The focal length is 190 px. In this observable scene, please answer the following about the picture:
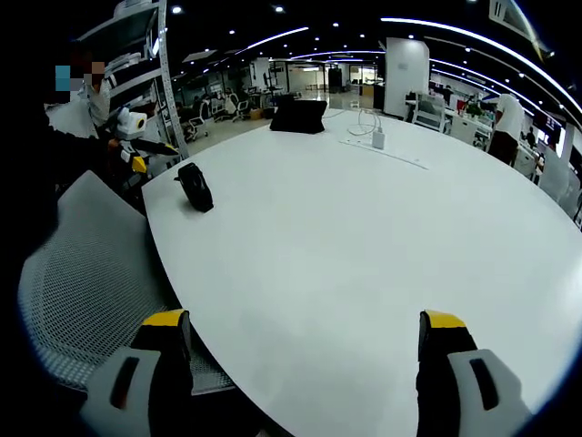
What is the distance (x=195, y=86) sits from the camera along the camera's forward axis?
383.8 centimetres

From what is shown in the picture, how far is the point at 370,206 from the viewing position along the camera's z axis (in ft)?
1.06

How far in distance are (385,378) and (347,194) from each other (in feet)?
1.00

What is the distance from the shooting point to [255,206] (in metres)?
0.35

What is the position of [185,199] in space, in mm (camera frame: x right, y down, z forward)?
(-270, -57, 400)

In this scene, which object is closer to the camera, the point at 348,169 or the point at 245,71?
the point at 348,169

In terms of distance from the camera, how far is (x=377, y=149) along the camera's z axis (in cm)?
51.3

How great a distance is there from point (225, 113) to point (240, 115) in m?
0.51

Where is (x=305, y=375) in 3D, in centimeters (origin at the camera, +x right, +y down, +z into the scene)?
(0.6, 14.6, 14.4)

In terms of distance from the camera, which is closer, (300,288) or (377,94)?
(300,288)

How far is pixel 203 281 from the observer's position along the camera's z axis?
0.23 m

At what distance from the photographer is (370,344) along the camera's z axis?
0.527ft

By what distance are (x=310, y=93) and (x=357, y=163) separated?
5.85 m

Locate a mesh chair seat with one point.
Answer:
(90, 265)

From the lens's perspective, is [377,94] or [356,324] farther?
[377,94]

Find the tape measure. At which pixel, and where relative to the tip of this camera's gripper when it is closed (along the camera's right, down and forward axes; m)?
(195, 186), offset (-0.202, -0.134, 0.205)

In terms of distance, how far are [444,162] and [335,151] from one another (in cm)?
35.8

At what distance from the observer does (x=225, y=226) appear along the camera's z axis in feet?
1.03

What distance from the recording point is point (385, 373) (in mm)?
134
